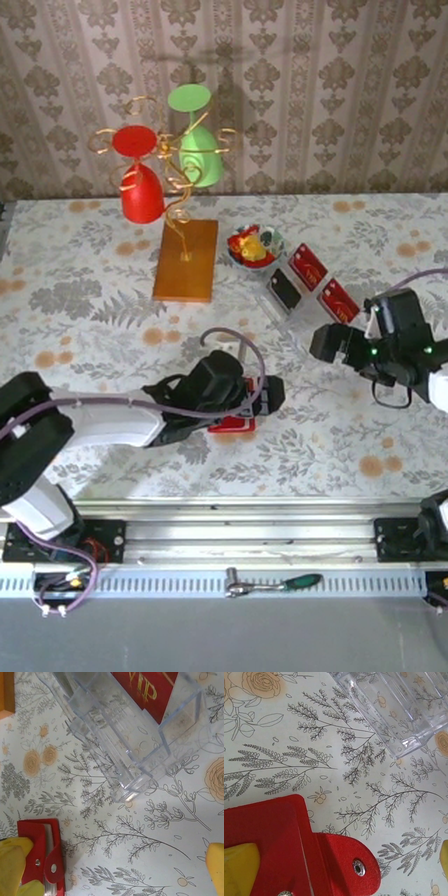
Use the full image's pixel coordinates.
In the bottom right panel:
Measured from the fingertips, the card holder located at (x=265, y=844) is 46 millimeters away.
